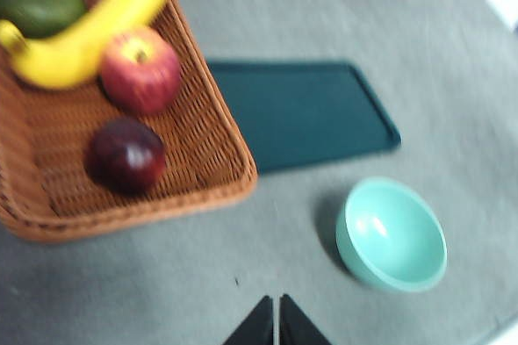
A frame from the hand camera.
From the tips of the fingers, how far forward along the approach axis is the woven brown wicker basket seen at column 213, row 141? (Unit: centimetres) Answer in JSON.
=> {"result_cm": 27.2}
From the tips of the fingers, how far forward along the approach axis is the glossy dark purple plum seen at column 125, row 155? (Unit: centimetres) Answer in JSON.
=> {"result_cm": 19.9}
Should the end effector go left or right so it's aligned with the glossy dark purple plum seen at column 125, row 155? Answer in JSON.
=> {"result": "left"}
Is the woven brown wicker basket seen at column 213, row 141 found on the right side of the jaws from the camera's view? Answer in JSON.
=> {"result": false}
